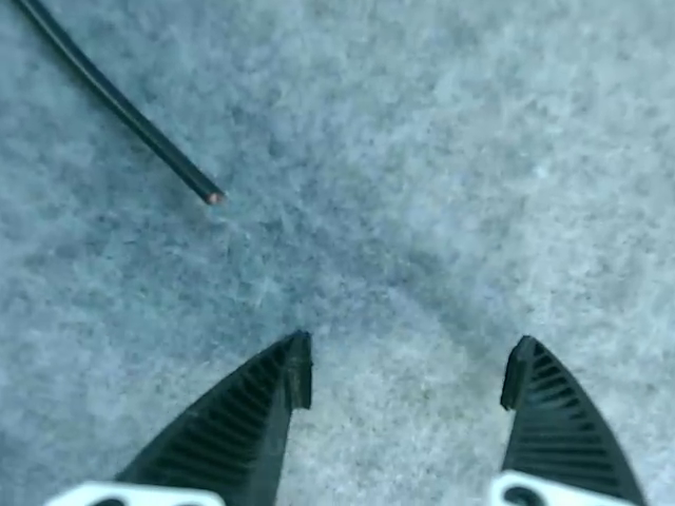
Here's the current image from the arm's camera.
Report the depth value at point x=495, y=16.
4.6 inches
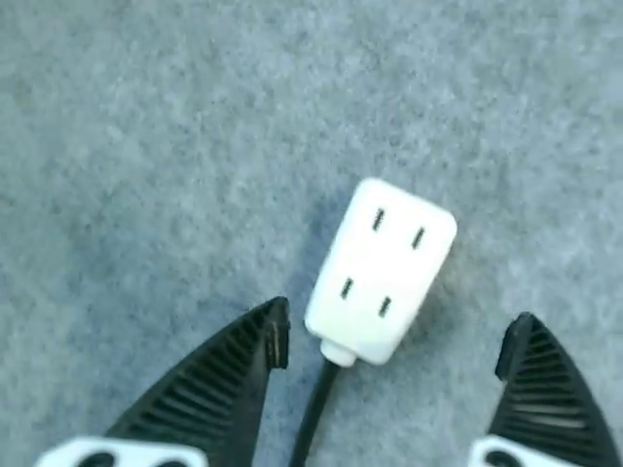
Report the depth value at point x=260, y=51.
6.5 inches
